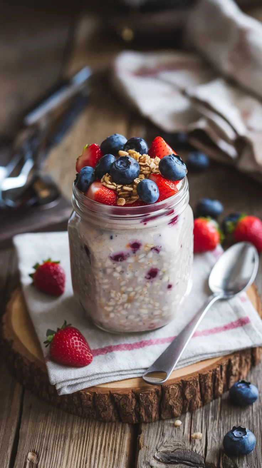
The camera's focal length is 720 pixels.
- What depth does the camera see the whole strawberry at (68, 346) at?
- Depth: 43.7 cm.
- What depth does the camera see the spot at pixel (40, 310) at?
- Depth: 47.7 cm.
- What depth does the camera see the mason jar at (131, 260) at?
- Depth: 41.8 cm.
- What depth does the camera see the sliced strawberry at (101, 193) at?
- Depth: 40.7 cm.
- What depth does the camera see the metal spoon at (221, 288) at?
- Depth: 49.2 cm.
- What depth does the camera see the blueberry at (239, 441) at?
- Depth: 41.5 cm.
